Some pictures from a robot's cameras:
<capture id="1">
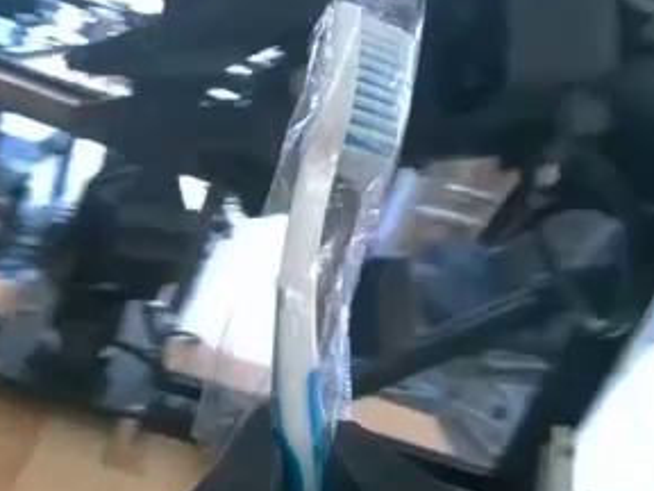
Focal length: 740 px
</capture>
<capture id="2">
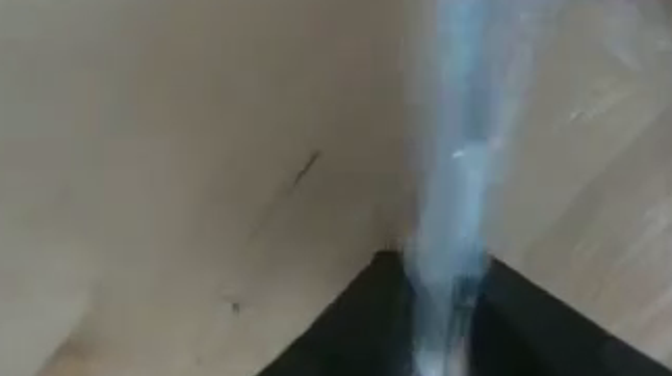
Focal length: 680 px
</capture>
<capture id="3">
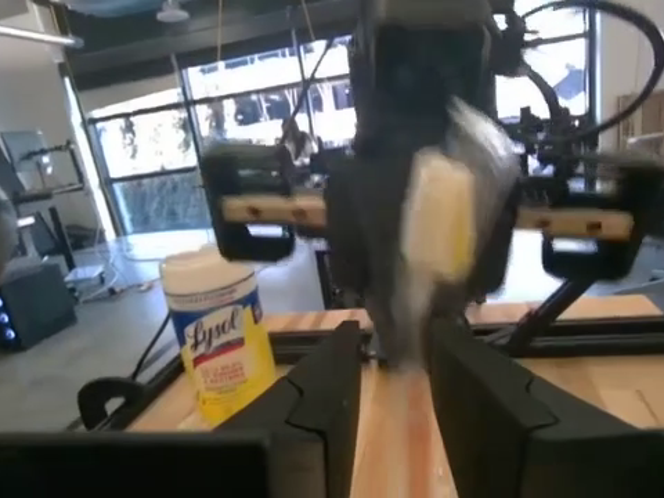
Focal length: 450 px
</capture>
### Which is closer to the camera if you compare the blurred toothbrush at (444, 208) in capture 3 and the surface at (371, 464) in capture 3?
The blurred toothbrush at (444, 208) in capture 3.

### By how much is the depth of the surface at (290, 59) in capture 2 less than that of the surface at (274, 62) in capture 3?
178.8in.

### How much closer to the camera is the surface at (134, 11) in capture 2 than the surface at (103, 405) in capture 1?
16.8in.

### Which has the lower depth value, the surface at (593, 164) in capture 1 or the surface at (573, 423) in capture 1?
The surface at (593, 164) in capture 1.

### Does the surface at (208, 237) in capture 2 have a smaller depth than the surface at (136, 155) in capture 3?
Yes.

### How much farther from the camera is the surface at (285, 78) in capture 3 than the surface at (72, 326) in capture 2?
178.5in.

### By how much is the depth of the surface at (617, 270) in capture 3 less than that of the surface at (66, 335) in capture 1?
13.1in.

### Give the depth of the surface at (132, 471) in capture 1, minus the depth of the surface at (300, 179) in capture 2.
15.2in.

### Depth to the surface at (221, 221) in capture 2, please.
3.8in.

